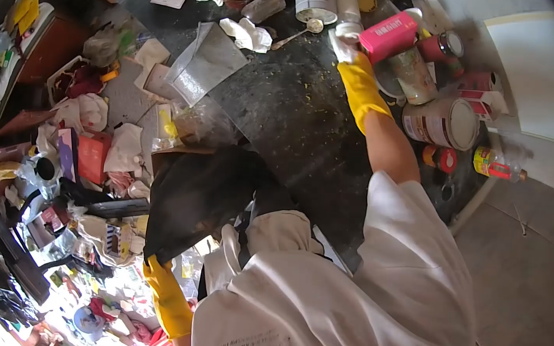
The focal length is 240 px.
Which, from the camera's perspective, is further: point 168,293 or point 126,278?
point 126,278

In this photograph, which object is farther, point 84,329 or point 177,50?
point 84,329

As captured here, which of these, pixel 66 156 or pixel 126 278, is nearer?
pixel 66 156

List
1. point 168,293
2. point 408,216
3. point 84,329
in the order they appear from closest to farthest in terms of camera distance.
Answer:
point 408,216 < point 168,293 < point 84,329

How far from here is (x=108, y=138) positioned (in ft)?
3.55

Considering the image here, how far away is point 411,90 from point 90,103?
5.133 ft

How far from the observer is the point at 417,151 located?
645 millimetres

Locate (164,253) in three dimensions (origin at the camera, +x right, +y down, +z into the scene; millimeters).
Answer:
(-257, 181, 481)

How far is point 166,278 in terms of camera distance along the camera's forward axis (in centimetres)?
45.4

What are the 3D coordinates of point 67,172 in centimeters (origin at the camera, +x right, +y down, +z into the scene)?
(-124.5, -5.7, 103.0)

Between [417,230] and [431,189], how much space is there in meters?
0.64

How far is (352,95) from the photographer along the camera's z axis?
0.46 meters

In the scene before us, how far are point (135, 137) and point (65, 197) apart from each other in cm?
65.3

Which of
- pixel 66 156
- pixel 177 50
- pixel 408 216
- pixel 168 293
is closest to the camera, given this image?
pixel 408 216

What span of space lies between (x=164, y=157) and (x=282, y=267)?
89.3 cm

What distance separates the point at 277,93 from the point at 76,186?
1.36 meters

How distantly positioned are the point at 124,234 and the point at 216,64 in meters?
1.25

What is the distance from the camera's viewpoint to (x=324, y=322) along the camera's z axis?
0.18 metres

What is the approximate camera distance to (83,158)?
1.07 metres

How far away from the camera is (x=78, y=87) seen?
3.207 feet

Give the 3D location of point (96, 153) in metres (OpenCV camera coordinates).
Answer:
(-1.007, -0.153, 1.073)

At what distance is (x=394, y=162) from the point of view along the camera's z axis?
12.63 inches

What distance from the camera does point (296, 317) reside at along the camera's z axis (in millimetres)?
204
